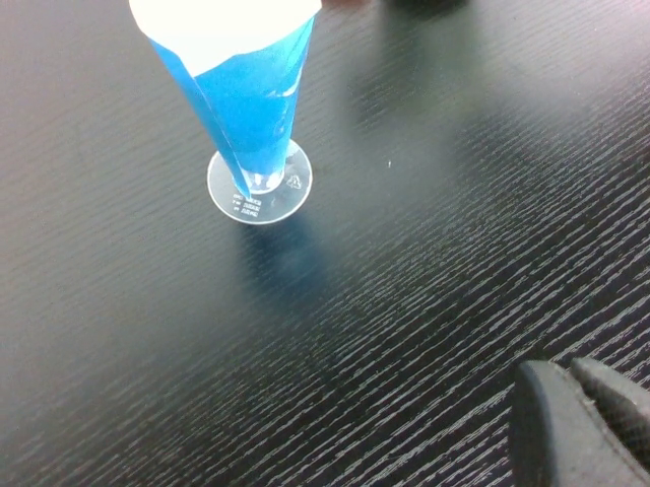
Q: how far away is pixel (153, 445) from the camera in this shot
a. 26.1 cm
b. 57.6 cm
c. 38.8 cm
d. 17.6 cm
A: a. 26.1 cm
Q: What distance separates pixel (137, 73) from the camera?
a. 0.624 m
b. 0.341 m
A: b. 0.341 m
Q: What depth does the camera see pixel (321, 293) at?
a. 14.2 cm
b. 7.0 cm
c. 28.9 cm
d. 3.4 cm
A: c. 28.9 cm
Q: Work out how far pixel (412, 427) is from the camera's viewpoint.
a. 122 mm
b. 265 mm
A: b. 265 mm
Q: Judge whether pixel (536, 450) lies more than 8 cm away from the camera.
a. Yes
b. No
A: a. Yes
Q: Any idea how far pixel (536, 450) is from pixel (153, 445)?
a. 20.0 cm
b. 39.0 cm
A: a. 20.0 cm
